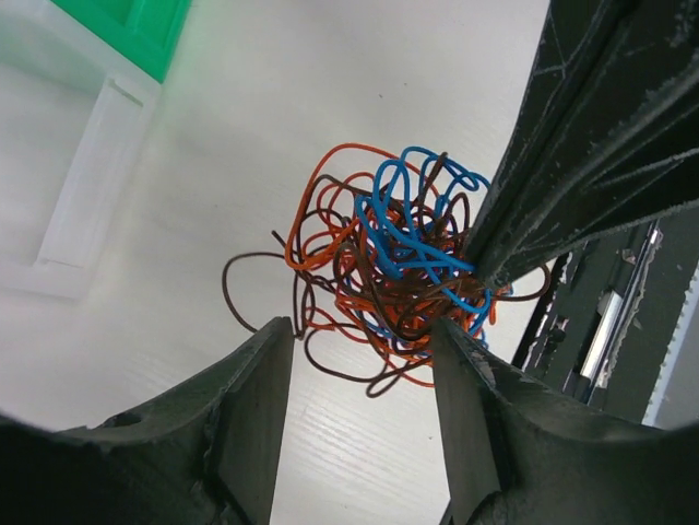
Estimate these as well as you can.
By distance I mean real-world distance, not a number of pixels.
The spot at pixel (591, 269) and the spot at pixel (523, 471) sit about 33.6 centimeters from each other.
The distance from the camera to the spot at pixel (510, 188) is 11.0 centimeters.
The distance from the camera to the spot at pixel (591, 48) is 8.6 centimeters.
